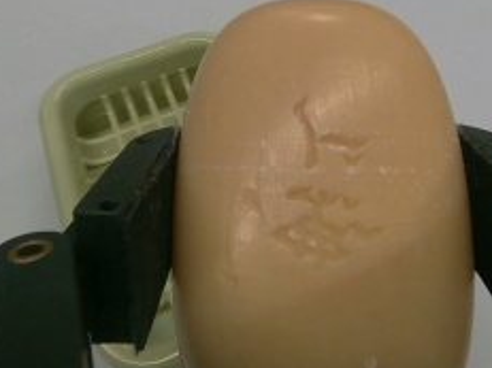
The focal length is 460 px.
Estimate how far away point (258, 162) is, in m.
0.073
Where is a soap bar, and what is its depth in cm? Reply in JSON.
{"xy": [324, 254], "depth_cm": 6.7}
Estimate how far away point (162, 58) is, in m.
0.191
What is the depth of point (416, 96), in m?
0.079
